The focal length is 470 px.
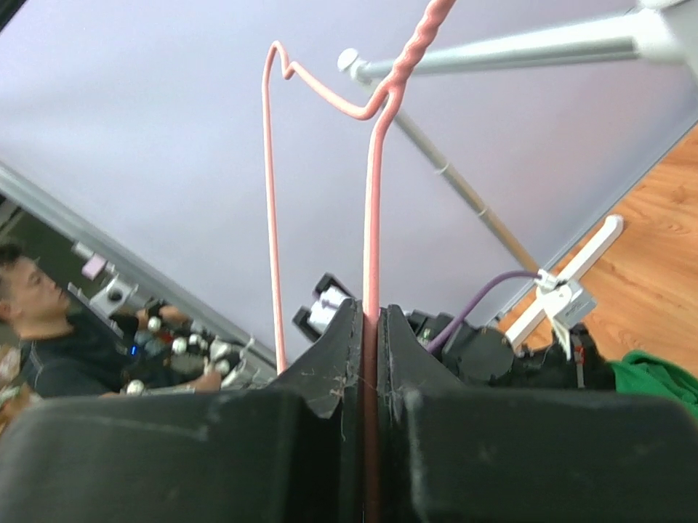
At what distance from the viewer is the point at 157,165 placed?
2.564ft

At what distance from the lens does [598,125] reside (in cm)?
91.4

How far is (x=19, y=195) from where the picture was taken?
737 mm

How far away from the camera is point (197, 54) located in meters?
0.737

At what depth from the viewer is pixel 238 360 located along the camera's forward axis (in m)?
0.931

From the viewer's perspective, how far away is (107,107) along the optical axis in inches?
29.07

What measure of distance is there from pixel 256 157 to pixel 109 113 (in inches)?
9.03

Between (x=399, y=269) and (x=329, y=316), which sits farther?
(x=399, y=269)

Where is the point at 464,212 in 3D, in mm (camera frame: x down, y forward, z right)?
(-99, 931, 233)

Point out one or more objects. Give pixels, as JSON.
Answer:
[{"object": "hanger", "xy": [371, 217]}]

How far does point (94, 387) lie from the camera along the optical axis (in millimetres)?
1383

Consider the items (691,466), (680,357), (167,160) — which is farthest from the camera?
(167,160)

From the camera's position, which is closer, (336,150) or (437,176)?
(336,150)

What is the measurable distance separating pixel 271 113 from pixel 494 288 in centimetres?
57.3

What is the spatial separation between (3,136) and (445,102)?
0.710 m

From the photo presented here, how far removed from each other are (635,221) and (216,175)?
758 mm

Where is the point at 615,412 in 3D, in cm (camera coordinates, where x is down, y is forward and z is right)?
(1.1, 3.2, 1.9)

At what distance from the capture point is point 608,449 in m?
0.031
